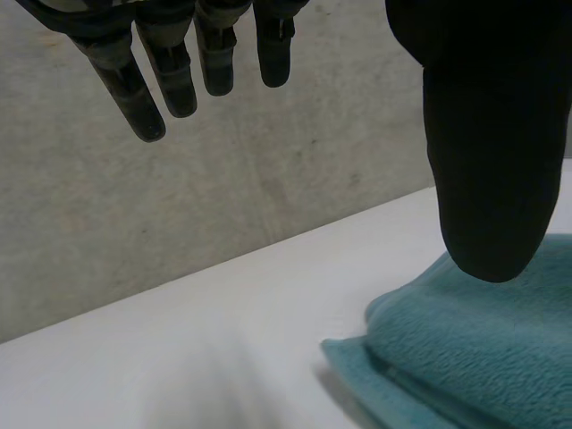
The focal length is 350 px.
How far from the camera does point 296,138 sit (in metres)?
0.67

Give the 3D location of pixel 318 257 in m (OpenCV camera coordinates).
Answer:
(0.049, 0.063, 0.547)

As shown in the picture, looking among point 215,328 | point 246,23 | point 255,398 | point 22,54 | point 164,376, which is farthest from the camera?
point 246,23

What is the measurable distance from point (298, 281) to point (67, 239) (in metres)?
0.37

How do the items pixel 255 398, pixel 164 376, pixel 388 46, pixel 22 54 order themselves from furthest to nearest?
1. pixel 388 46
2. pixel 22 54
3. pixel 164 376
4. pixel 255 398

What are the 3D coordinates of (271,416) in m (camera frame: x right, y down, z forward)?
(-0.012, 0.152, 0.266)

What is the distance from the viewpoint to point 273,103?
643mm

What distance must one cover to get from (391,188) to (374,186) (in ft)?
0.16

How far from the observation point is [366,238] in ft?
1.89

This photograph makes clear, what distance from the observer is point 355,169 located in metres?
0.73

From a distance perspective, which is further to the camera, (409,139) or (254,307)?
(409,139)

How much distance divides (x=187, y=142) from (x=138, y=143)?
77 millimetres

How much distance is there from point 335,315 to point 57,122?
49.0cm

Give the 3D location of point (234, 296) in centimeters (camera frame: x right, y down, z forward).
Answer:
(-7.3, 11.0, 48.9)

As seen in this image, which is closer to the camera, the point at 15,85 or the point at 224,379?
the point at 224,379

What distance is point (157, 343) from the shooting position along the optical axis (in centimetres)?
41.6

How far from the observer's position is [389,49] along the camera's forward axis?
28.19 inches

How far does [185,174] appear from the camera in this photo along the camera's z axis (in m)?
0.60

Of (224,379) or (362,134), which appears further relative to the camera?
(362,134)

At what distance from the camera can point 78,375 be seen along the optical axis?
39.0 cm

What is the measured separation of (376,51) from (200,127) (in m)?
0.39

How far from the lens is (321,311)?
0.39 meters

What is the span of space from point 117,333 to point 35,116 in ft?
1.11
